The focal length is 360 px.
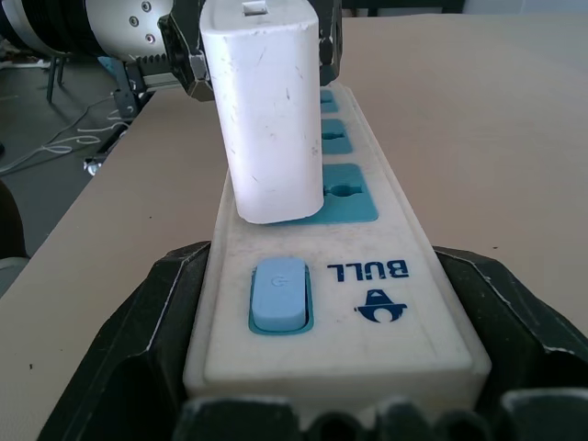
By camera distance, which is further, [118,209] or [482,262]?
[118,209]

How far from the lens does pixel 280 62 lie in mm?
70

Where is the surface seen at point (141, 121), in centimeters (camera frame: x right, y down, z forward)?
(-9.8, -6.6, 24.1)

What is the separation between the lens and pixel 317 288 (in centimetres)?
7.6

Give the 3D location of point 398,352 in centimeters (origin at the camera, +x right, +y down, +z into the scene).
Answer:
(1.9, 2.4, 6.4)

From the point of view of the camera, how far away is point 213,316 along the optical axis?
0.071 m

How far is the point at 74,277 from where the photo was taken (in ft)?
0.445

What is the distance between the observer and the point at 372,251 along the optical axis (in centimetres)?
8.4

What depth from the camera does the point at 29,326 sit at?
117 millimetres

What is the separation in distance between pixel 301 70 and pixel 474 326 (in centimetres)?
6.0

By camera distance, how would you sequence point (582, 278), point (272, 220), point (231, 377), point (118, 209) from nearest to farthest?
point (231, 377), point (272, 220), point (582, 278), point (118, 209)

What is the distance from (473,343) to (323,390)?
0.028m

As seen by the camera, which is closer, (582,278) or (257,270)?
(257,270)

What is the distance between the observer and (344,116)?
0.485 feet

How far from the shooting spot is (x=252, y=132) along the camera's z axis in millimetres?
76

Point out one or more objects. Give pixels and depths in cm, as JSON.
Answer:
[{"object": "switch", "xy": [277, 291], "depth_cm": 7.2}]

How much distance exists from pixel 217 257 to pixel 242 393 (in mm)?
32

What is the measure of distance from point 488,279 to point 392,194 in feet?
0.127
